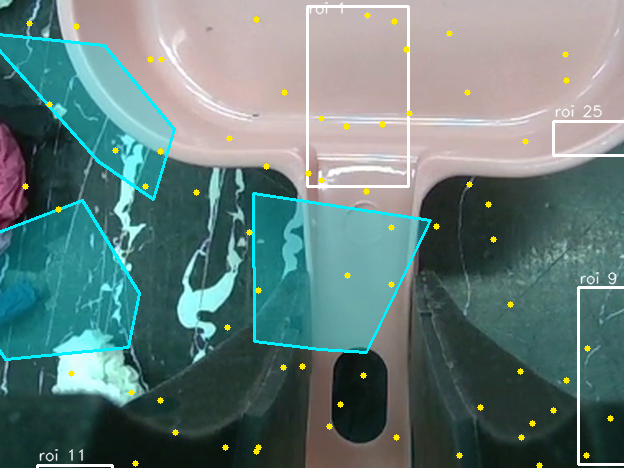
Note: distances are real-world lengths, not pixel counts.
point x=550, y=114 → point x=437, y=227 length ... 8 centimeters.
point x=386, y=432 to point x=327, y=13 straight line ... 10 centimeters.
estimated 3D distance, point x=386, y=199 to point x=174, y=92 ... 6 centimeters.
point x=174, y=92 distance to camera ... 17 centimeters.
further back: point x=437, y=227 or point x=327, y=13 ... Point x=437, y=227.
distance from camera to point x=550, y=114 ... 15 centimeters.
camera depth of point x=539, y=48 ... 15 centimeters.
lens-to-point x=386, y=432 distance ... 15 centimeters.
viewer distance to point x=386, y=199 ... 14 centimeters.
